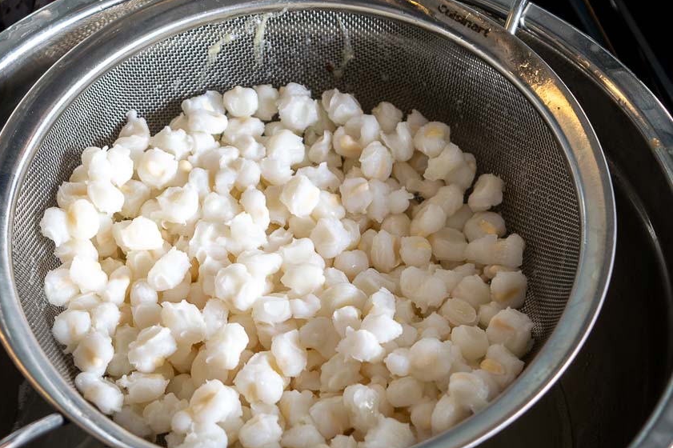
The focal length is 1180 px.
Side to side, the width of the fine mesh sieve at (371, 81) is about 0.175m.
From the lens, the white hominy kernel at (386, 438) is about 0.343m away.
